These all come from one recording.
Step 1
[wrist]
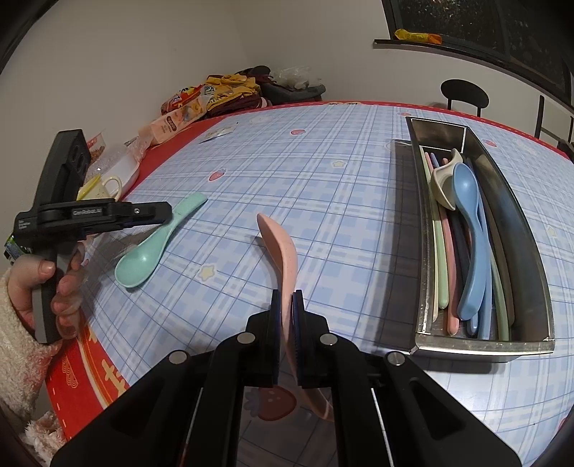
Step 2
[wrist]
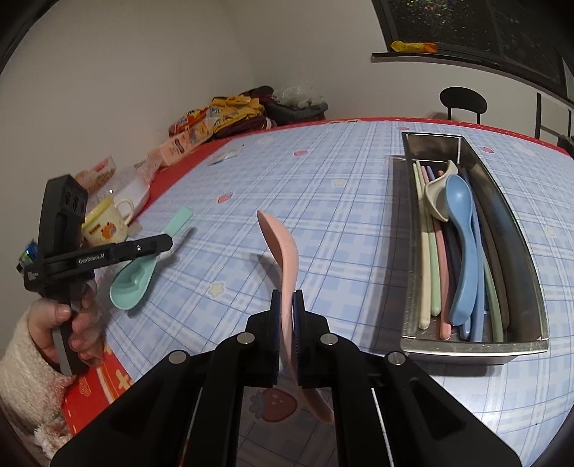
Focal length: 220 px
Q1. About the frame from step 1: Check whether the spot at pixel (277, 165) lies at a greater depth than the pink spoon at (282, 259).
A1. Yes.

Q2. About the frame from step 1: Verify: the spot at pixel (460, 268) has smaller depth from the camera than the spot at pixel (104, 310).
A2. Yes.

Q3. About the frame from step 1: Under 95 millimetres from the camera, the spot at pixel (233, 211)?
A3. No.

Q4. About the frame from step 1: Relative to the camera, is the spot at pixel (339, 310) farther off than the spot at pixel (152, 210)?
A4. No.

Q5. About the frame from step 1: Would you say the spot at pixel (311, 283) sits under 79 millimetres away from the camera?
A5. No.

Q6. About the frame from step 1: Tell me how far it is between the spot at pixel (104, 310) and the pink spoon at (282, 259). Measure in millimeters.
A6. 216

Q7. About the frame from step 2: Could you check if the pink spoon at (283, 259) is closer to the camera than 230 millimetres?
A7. Yes.

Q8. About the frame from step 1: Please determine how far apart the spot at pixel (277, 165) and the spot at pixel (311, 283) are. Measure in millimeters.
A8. 183

